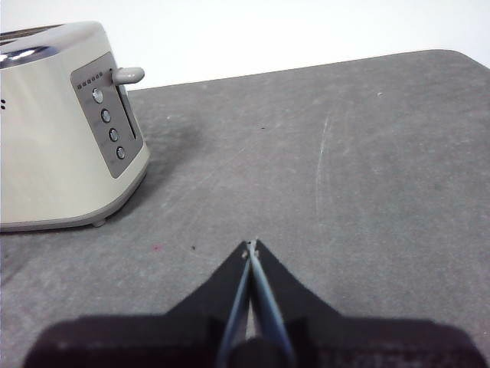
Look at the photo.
Prompt: In the picture from the camera on the wrist, what's the up/down difference between the grey lever and the gripper's direction line?
Response: up by 4.6 centimetres

Prompt: The grey lever - right of the hand or not?
Response: no

Prompt: the depth at the toaster?
Response: 31.7 centimetres

Prompt: How far ahead of the fingertips, along the gripper's axis, is the grey lever?
Response: 26.4 centimetres

Prompt: Relative to where the hand is now, is the toaster left or right?
Response: left

